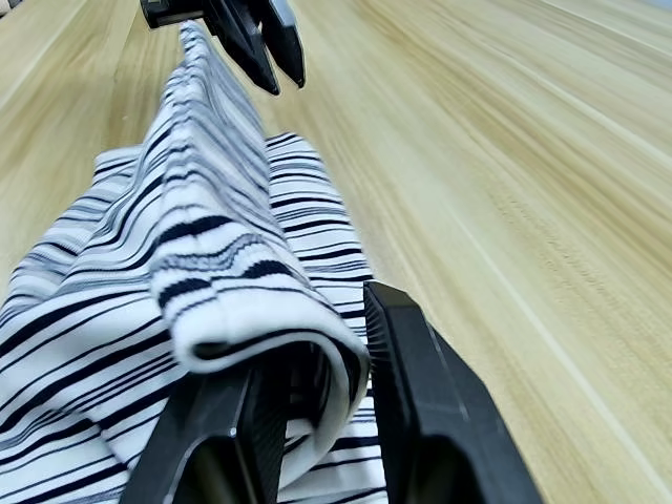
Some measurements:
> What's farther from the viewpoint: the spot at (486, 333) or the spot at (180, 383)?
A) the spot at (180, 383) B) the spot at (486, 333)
B) the spot at (486, 333)
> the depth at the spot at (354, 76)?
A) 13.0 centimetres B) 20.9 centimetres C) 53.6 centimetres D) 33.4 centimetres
D) 33.4 centimetres
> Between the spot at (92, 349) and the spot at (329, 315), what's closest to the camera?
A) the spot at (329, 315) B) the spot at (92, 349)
A) the spot at (329, 315)
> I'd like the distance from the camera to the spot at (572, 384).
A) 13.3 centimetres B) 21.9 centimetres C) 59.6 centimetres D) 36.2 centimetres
A) 13.3 centimetres
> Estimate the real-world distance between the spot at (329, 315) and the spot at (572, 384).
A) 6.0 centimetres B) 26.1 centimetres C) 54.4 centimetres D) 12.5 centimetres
D) 12.5 centimetres
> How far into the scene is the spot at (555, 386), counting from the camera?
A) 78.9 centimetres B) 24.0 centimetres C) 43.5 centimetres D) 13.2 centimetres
D) 13.2 centimetres
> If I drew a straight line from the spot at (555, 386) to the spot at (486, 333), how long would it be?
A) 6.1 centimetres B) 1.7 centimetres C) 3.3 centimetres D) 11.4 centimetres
C) 3.3 centimetres
